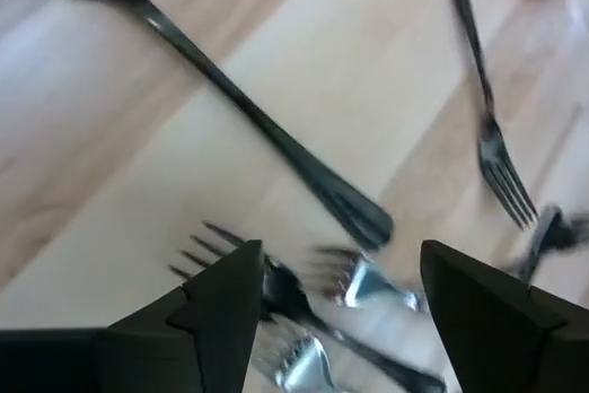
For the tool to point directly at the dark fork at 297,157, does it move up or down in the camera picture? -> up
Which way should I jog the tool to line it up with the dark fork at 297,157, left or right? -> left
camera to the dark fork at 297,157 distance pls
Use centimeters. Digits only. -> 14.2
